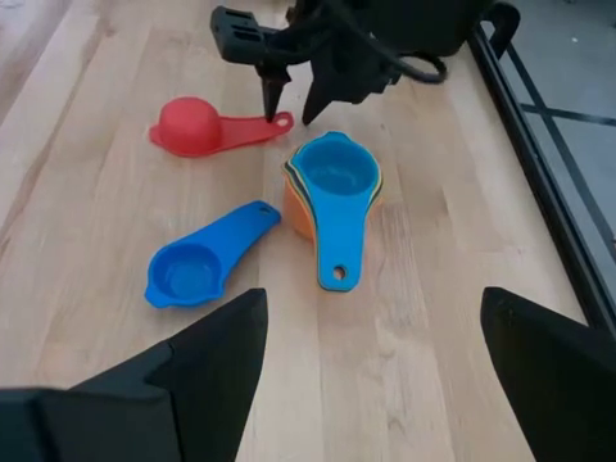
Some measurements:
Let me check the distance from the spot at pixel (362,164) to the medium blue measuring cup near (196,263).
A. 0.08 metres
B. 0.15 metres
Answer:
B
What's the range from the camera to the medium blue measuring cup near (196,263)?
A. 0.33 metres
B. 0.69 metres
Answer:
A
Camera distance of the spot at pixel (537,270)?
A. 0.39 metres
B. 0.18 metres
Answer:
A
